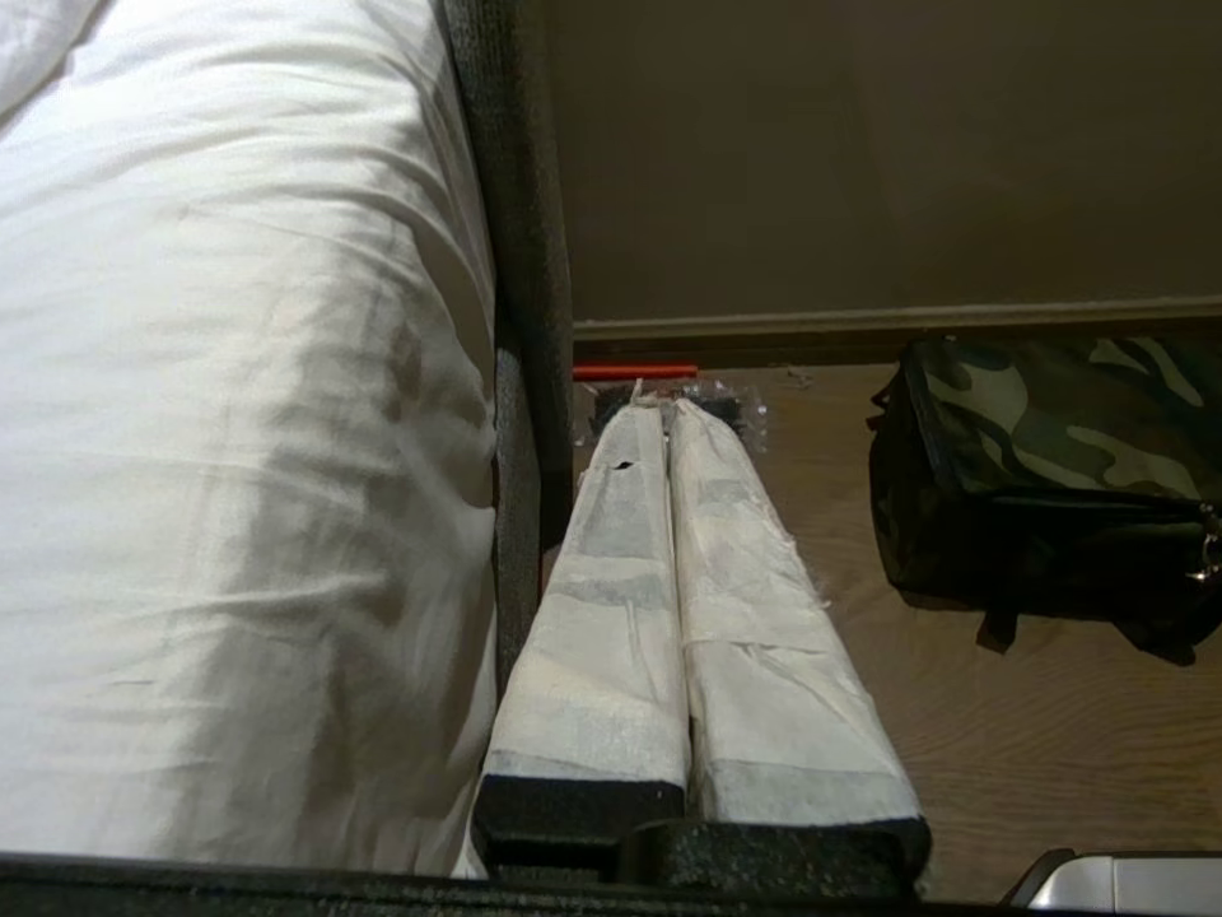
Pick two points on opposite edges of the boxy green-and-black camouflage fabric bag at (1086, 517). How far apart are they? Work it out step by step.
True size ≈ 26.1 cm
Endpoints: (1077, 615), (1105, 339)
Apparent size = √((1105 − 1077)² + (615 − 339)²) = 277 px
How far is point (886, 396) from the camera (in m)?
0.939
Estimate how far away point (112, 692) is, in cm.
19.1
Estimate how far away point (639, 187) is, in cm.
83.3
